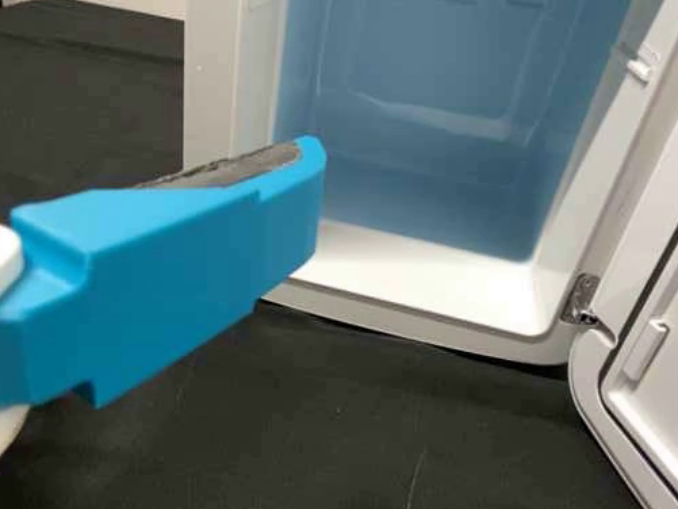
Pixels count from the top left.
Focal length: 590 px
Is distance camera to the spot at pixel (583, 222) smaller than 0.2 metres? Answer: No
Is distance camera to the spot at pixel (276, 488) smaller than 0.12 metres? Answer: No
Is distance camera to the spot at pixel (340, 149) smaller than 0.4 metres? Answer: No
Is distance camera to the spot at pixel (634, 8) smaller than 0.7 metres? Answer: Yes
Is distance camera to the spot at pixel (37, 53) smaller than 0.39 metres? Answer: No
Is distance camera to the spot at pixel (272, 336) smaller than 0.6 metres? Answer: Yes
